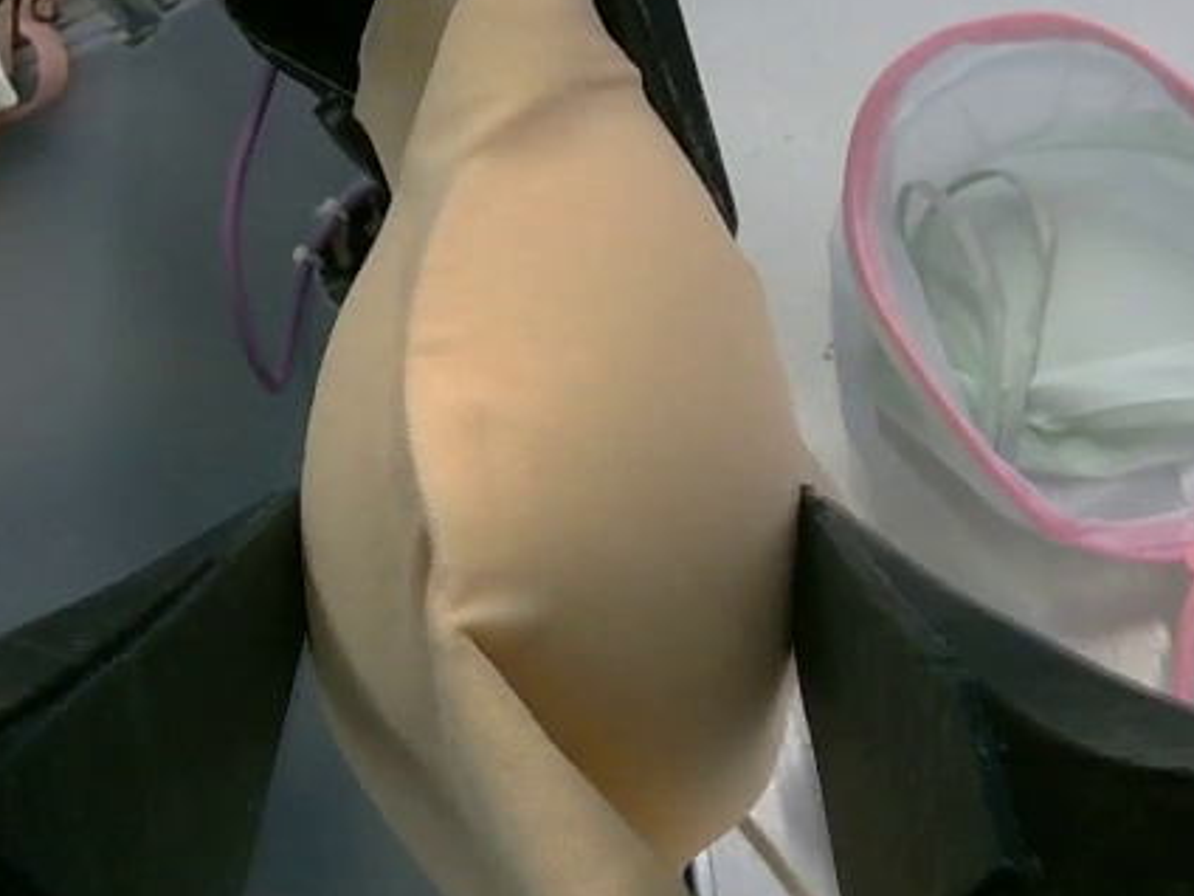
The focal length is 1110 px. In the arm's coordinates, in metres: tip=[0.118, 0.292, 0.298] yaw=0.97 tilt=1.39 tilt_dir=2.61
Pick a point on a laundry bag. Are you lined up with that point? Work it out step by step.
Laundry bag: at (1099, 305)
Where the gripper would land if lowered straight down: (546, 515)
Error right in the picture ≈ 0.100 m
Error up in the picture ≈ 0.144 m
Picture right, in the arm's axes = (cos(yaw), sin(yaw)) = (cos(0.97), sin(0.97)) = (0.565, 0.825)
Picture up, in the arm's axes = (-sin(yaw), cos(yaw)) = (-0.825, 0.565)
Move = error right × picture right + error up × picture up = 0.100 × (0.565, 0.825) + 0.144 × (-0.825, 0.565) = (-0.062, 0.164) m
Goal = tip + move = (0.118, 0.292) + (-0.062, 0.164) = (0.056, 0.456) m
Length of the move = √((-0.062)² + 0.164²) = 0.175 m
Lined up (within 0.02 m)? 0.175 ≥ 0.02, so no
